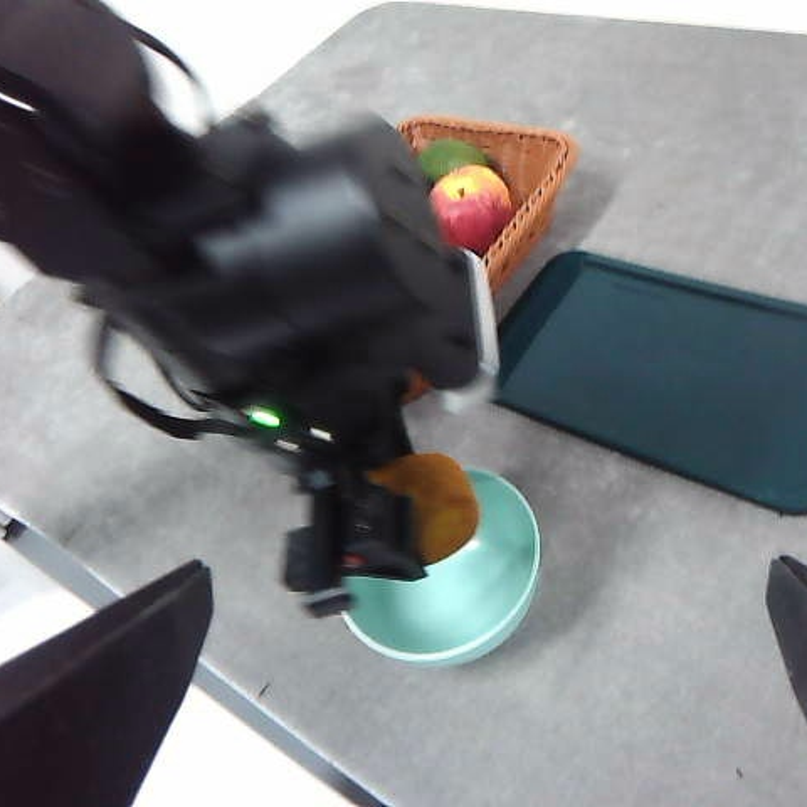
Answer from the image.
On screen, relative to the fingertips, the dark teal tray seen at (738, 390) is higher.
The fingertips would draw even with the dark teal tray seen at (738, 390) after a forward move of 37.6 cm.
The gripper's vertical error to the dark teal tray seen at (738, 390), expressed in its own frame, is 10.7 cm down.
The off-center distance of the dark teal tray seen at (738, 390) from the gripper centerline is 16.9 cm to the right.
